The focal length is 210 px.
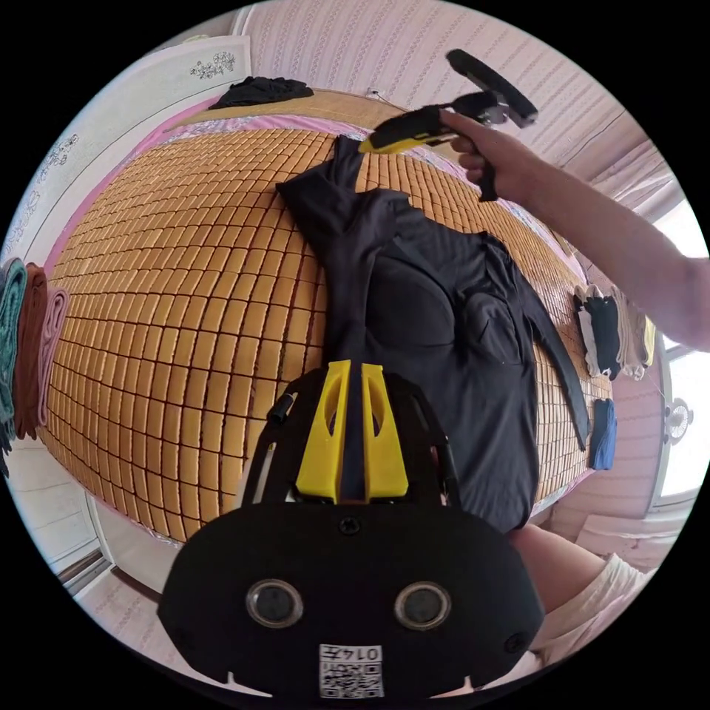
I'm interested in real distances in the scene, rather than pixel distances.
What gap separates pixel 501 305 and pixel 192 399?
0.46 m

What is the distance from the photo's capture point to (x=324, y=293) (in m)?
0.23

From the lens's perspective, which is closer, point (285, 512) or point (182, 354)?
point (285, 512)

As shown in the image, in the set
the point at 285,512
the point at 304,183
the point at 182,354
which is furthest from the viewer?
the point at 304,183

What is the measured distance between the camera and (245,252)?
0.701ft

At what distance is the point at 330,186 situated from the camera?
9.81 inches

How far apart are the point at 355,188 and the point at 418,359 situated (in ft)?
1.02

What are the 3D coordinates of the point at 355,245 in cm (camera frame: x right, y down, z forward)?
(-0.2, -15.1, 24.5)

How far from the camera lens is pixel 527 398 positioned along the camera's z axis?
0.931 feet

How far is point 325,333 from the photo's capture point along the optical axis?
21.6 cm

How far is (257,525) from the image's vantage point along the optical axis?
0.04m

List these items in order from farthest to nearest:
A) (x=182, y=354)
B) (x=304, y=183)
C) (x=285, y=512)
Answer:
1. (x=304, y=183)
2. (x=182, y=354)
3. (x=285, y=512)

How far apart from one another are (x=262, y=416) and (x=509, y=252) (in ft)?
1.98

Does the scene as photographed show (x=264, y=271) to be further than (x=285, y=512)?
Yes

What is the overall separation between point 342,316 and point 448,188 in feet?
1.64

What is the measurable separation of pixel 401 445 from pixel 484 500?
0.28 m

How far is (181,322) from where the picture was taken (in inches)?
6.98

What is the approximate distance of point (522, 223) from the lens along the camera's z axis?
49.8cm

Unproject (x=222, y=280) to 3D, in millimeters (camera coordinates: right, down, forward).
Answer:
(-155, -94, 199)

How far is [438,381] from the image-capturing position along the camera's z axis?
238mm

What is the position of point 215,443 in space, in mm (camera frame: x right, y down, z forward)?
(-137, 78, 166)

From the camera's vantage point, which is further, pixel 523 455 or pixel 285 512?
pixel 523 455

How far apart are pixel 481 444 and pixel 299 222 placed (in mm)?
392
